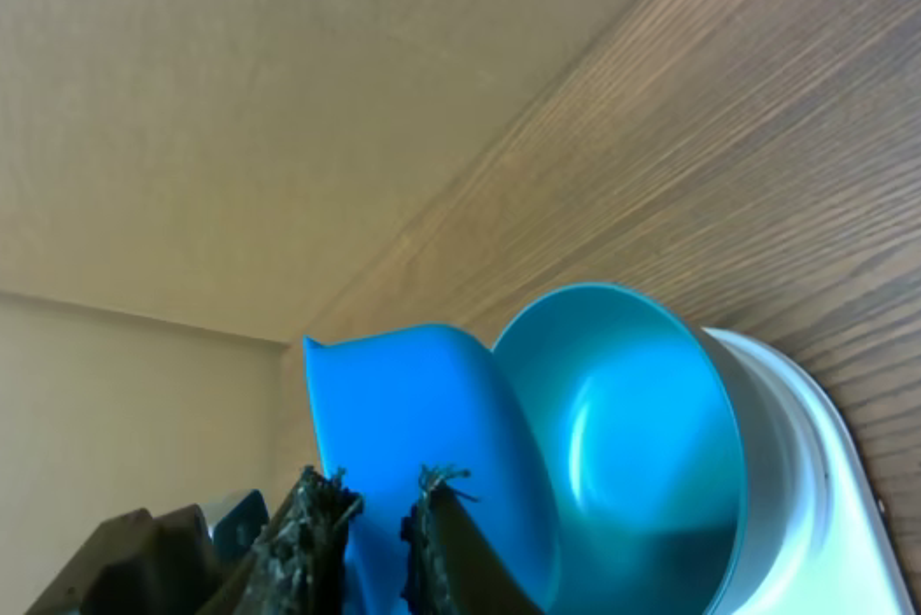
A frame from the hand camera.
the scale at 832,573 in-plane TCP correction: 18.4 cm right, then 13.0 cm down.
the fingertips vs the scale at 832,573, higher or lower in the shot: Higher.
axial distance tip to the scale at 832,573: 9.4 cm.
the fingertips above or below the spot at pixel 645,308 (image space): Below.
